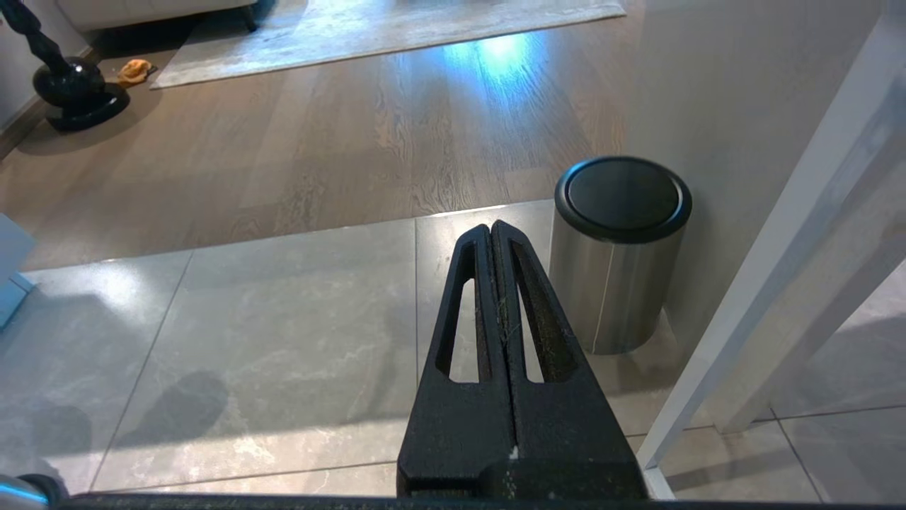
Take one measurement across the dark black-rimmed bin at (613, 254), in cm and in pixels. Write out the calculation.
True size ≈ 19.3 cm
Edge pixels: (552, 236), (671, 272)
Size in the image = sqrt((671 - 552)^2 + (272 - 236)^2) = 124 px
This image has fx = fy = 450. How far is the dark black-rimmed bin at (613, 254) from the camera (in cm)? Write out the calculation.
Distance from the camera = focal length * true size / size in the image = 450 * 19.3 / 124 = 70.0 cm
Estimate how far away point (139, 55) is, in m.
1.932
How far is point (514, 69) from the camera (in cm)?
152.8
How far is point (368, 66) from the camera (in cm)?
165.5
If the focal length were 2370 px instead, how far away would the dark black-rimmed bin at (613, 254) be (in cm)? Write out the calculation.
Distance from the camera = focal length * true size / size in the image = 2370 * 19.3 / 124 = 368.9 cm
